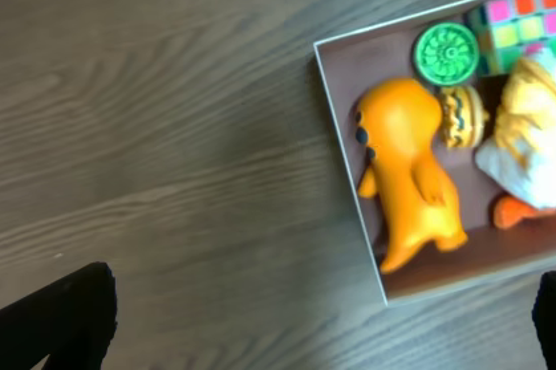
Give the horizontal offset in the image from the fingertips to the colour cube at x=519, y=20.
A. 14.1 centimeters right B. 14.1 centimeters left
A
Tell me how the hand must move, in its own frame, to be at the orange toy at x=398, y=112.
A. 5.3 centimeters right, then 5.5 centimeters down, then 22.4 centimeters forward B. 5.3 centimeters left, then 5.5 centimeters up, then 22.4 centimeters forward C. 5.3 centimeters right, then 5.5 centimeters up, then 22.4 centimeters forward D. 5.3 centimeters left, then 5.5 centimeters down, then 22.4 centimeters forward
A
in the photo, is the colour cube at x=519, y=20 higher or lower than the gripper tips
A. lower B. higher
B
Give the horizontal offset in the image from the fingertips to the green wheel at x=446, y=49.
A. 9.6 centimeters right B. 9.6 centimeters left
A
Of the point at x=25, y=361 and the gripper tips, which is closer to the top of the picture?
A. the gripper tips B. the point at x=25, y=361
A
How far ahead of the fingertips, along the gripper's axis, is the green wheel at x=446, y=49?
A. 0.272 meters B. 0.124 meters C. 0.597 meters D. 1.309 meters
A
